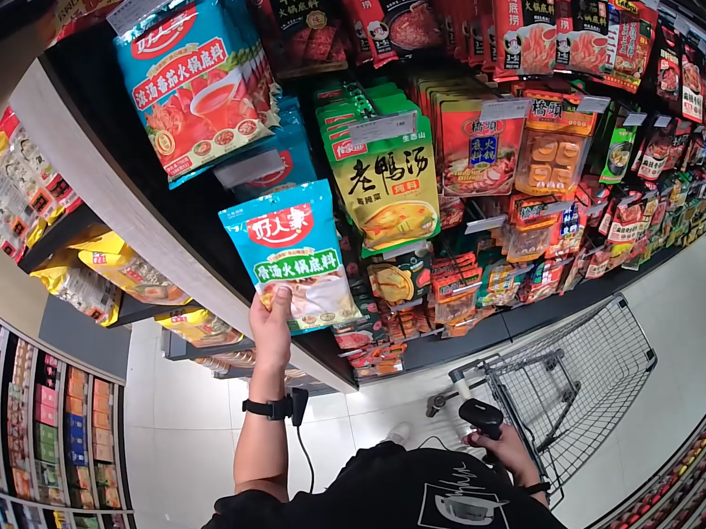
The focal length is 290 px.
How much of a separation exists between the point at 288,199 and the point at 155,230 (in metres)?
0.195

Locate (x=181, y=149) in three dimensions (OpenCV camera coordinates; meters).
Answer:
(-0.215, -0.145, 0.298)

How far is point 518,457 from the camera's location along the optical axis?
1.339ft

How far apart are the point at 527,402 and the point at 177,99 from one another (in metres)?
1.427

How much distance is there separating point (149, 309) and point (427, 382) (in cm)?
145.2

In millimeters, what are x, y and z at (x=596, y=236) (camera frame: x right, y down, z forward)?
(1108, -133, 976)

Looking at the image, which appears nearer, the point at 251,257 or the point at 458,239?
the point at 251,257

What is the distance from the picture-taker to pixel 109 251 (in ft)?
1.158

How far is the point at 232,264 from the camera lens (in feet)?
1.665

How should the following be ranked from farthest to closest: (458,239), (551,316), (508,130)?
(551,316), (458,239), (508,130)

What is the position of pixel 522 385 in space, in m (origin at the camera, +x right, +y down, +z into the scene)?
(0.736, 0.521, 1.022)

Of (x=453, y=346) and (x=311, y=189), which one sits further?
(x=453, y=346)

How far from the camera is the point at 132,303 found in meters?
0.558

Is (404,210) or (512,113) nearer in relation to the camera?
(512,113)

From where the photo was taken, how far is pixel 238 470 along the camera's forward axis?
37.7 cm

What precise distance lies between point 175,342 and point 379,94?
3.069 feet

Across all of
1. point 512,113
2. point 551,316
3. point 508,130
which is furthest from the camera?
point 551,316

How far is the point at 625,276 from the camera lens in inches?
56.56

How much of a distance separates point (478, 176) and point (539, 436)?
3.594 feet

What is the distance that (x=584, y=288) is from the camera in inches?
55.55

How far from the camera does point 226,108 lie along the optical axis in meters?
0.284

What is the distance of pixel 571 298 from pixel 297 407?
1.765 m

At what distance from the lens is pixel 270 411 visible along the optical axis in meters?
0.428
